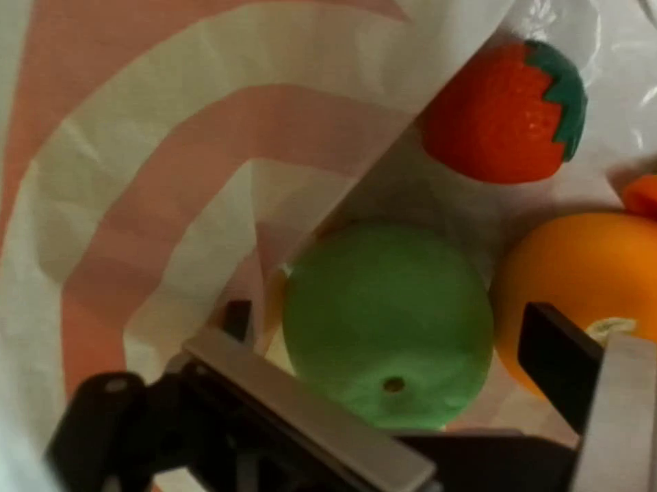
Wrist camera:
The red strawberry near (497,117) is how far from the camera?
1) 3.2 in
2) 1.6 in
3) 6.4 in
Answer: 3
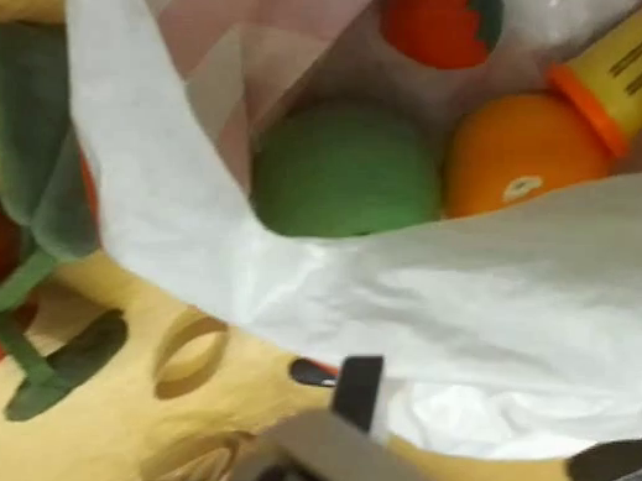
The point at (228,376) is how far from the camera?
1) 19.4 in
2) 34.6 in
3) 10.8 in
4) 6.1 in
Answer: 1
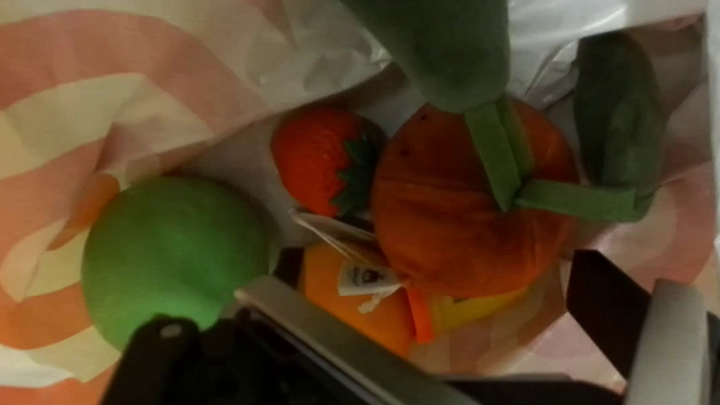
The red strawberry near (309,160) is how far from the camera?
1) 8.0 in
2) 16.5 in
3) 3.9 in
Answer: 1
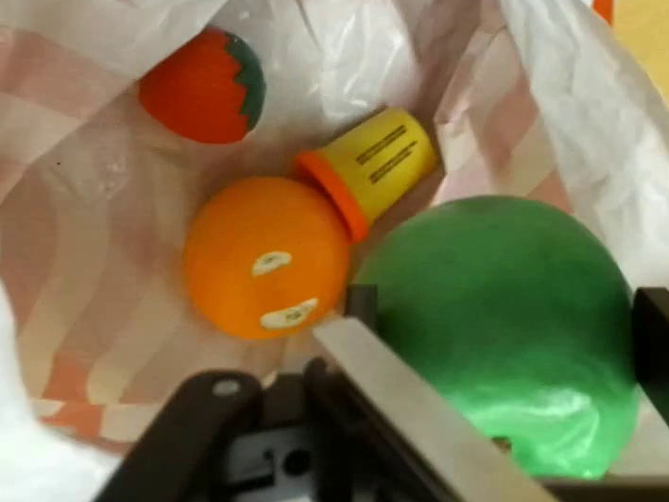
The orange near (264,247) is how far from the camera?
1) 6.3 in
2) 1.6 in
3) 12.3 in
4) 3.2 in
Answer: 3
